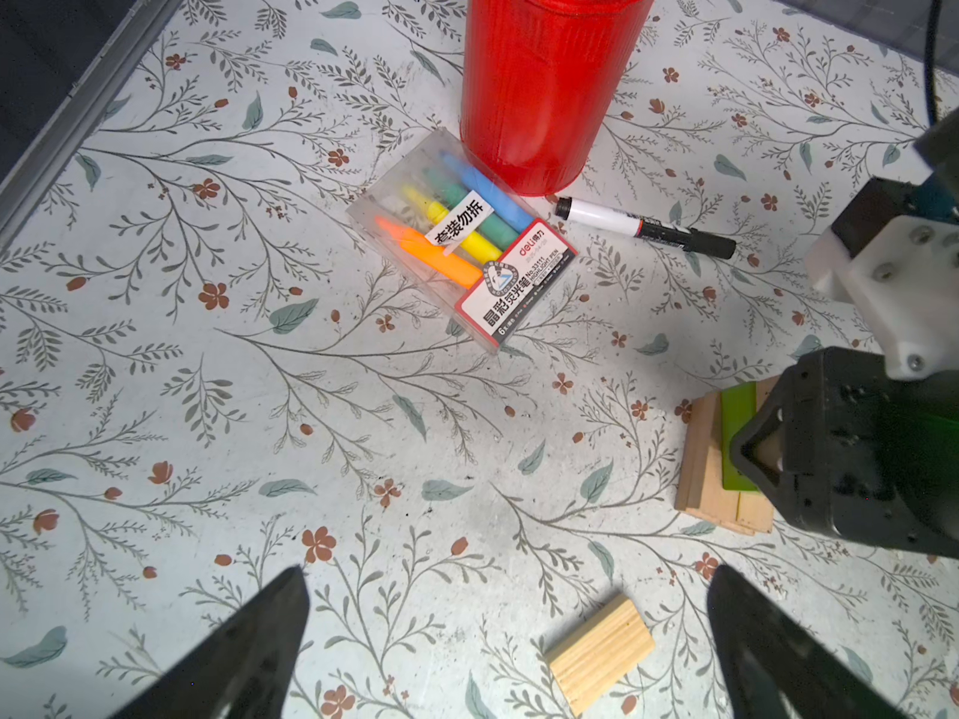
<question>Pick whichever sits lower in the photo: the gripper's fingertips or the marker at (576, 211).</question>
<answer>the gripper's fingertips</answer>
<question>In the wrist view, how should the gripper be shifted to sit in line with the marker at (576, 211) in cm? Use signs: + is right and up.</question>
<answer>(5.6, 4.4)</answer>
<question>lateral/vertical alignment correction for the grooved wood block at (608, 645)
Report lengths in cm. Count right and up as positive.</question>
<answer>(6.1, -15.8)</answer>
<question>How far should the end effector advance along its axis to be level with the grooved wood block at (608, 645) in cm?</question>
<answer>7.9</answer>
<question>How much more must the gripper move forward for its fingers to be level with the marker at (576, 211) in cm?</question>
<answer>25.9</answer>
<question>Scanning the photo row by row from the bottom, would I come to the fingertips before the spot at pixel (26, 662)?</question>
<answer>no</answer>
